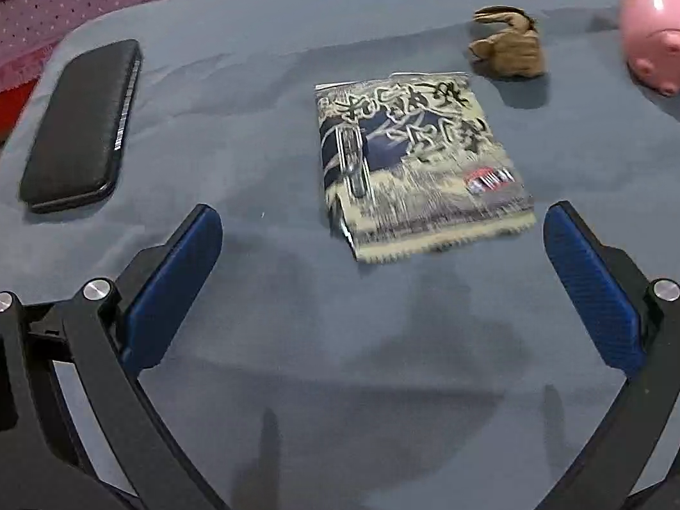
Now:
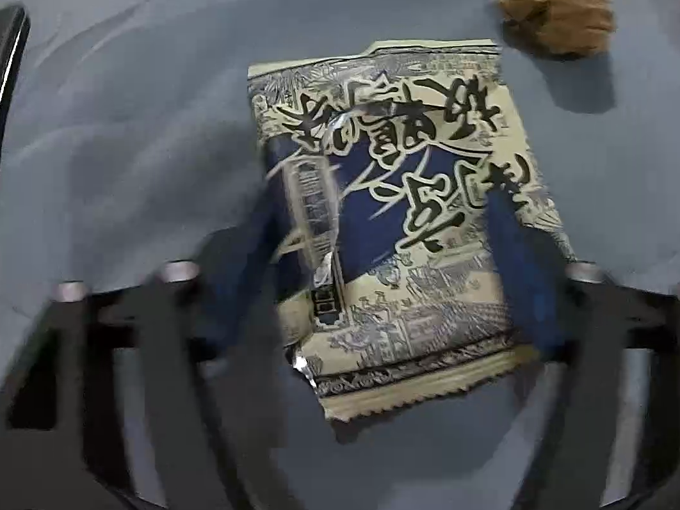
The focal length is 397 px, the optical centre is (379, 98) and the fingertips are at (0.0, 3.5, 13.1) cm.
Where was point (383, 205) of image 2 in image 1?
[394, 140]
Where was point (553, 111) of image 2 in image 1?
[503, 107]
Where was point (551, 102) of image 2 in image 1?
[502, 103]
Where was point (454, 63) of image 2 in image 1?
[439, 77]
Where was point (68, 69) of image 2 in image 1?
[180, 84]
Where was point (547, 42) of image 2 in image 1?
[498, 68]
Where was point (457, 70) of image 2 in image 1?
[441, 79]
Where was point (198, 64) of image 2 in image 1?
[282, 83]
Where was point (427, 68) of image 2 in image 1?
[423, 79]
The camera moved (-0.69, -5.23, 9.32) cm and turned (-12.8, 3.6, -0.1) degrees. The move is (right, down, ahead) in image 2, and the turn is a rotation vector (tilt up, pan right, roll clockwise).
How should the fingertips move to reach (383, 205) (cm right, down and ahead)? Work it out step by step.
Same point in image 1: (394, 140)
Lens distortion: small
With the camera's turn undone = (394, 140) rotated by (12.8, -3.6, 0.1) degrees = (369, 51)
Disparity in y = 51 - 205 = -154 px
Pixels from centre = 51 - 98 = -47 px
Depth = (focal length * move down - pixels from centre * move ahead) / disparity = (397 * (-5.23) - (-47) * 9.32) / (-154) = (-2076.31 - (-438.04)) / (-154) = -1638.27 / (-154) = 10.6 cm
Right of the camera = (x - centre x) * depth / focal length = (383 - 379) * 10.6 / 397 = 0.1 cm
Down from the camera = (y - centre y) * depth / focal length = (205 - 98) * 10.6 / 397 = 2.9 cm
From the fingertips = (right, down, depth) - fingertips = (0.1, 2.9, 10.6) - (0.0, 3.5, 13.1) = (0.1, -0.6, -2.5) cm
Between the fingers? maybe
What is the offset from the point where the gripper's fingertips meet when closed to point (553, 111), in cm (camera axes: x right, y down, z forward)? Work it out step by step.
Same point in image 1: (503, 107)
Lens distortion: small
With the camera's turn undone = (503, 107) rotated by (12.8, -3.6, 0.1) degrees = (478, 18)
Disparity in y = 18 - 111 = -93 px
Pixels from centre = 18 - 98 = -80 px
Depth = (focal length * move down - pixels from centre * move ahead) / disparity = (397 * (-5.23) - (-80) * 9.32) / (-93) = (-2076.31 - (-745.6)) / (-93) = -1330.71 / (-93) = 14.3 cm
Right of the camera ~ 6.7 cm
Down from the camera ~ 0.5 cm
From the fingertips = (right, down, depth) - fingertips = (6.7, 0.5, 14.3) - (0.0, 3.5, 13.1) = (6.7, -3.0, 1.2) cm
Between the fingers? no
